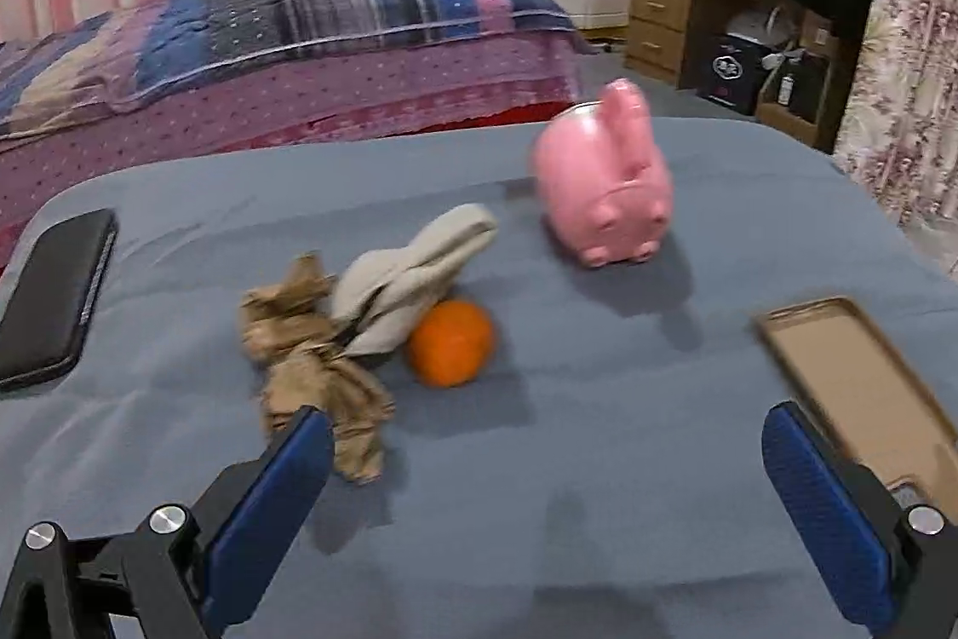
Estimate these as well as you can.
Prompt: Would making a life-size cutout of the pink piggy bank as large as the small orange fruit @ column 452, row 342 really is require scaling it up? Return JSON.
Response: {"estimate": "no"}

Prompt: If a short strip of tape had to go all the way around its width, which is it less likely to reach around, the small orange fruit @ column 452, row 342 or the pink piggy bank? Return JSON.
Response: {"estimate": "the pink piggy bank"}

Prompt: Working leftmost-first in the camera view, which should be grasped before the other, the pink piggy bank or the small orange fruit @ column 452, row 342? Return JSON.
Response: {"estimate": "the small orange fruit"}

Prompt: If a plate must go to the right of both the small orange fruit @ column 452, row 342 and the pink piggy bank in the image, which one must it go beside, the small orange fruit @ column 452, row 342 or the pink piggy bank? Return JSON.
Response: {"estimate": "the pink piggy bank"}

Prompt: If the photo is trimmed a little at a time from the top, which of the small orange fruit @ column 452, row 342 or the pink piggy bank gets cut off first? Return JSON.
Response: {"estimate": "the pink piggy bank"}

